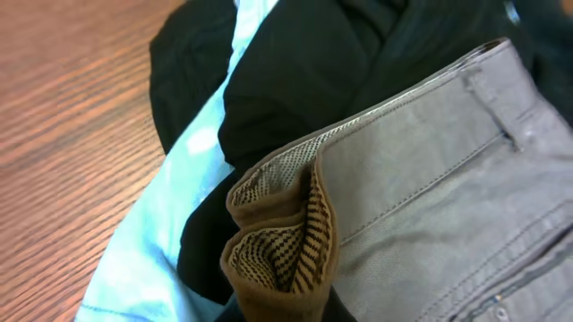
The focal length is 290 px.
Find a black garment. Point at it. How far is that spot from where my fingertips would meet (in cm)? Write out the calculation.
Where the fingertips would meet: pixel (283, 266), depth ≈ 9.5 cm
Black garment: pixel (190, 48), depth ≈ 16.4 cm
Forward = object depth − fingertip depth = 16.4 − 9.5 = 6.9 cm
Right of the fingertips ≈ -5.3 cm
Down from the fingertips ≈ -9.8 cm
Distance = √(forward² + right² + down²) = √(6.9² + (-5.3)² + (-9.8)²) = 13.1 cm
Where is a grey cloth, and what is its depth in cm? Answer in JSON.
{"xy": [444, 166], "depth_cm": 15.5}
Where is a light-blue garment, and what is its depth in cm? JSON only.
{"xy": [136, 292], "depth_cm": 14.6}
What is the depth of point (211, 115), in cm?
15.9
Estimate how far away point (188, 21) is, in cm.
16.7
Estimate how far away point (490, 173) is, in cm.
15.7
